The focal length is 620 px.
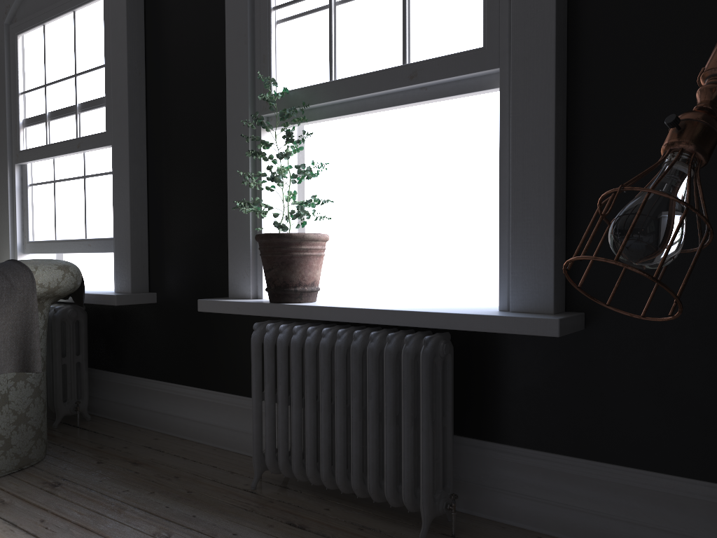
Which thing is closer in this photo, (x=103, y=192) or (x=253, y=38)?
(x=253, y=38)

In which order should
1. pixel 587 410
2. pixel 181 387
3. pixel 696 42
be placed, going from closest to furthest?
pixel 696 42, pixel 587 410, pixel 181 387

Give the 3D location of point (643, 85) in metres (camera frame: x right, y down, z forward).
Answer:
(1.06, -0.73, 2.30)

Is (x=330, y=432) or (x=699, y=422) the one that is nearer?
(x=699, y=422)

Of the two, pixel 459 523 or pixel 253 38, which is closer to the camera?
pixel 459 523

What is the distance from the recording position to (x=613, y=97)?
2368 millimetres

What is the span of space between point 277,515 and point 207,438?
3.89 ft

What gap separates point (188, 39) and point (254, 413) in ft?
7.69

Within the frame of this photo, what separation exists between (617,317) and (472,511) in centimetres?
106

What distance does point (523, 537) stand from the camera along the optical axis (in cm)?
251

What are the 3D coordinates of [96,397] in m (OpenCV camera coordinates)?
(-1.91, 0.85, 4.52)

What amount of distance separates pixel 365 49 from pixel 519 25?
79 centimetres

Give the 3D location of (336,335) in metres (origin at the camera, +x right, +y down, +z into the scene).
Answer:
(-0.10, 0.24, 2.81)

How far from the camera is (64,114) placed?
15.0 ft

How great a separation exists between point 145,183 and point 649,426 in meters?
3.29

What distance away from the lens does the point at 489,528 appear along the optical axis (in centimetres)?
259

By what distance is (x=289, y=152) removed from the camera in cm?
293

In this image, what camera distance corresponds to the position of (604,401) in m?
2.42

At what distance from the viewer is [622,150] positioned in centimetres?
235

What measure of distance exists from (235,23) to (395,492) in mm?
2553

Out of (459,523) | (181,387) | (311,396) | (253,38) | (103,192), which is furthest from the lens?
(103,192)

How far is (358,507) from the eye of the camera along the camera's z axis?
9.25 feet

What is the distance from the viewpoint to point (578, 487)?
247cm
